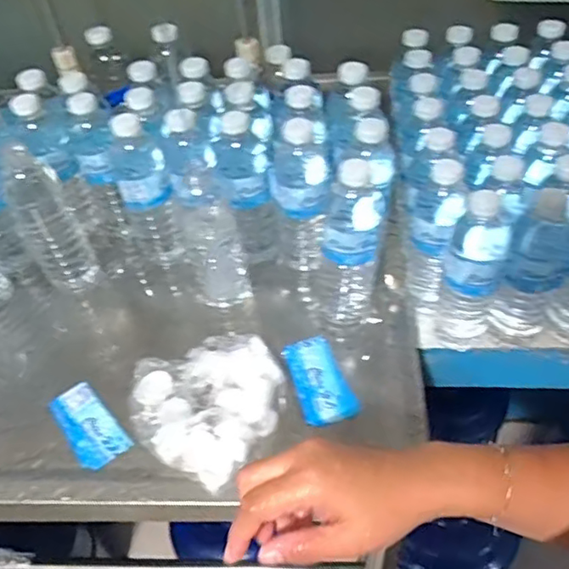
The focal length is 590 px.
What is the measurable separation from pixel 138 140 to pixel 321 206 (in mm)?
217

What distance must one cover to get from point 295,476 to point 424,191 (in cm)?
42.9

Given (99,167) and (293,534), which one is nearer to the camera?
(293,534)

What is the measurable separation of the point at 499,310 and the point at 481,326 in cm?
2.8

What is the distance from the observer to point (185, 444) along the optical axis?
22.70 inches

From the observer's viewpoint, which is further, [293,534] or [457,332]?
[457,332]

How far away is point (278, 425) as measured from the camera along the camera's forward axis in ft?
1.954

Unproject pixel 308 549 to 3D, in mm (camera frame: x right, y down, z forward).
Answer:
(15, 159, 351)

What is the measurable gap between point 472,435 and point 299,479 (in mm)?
902

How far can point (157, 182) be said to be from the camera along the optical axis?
681mm

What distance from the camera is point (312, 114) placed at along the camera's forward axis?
661 mm

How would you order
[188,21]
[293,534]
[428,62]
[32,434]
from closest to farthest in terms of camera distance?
[293,534]
[32,434]
[428,62]
[188,21]

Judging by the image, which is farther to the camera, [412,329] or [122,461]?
[412,329]

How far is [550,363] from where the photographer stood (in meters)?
0.703

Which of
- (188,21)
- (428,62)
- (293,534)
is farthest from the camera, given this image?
(188,21)

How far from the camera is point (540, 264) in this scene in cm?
60.3

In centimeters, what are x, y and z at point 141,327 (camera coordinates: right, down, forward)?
(-17.6, 5.3, 71.9)

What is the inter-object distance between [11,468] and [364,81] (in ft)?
1.871

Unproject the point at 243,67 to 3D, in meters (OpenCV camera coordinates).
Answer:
(-0.050, -0.263, 0.711)

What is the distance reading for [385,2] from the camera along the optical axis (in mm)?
1065

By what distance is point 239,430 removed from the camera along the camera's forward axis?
0.576 meters

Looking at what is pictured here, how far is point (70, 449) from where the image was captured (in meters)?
0.606

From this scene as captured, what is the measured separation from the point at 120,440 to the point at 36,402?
12.4 cm
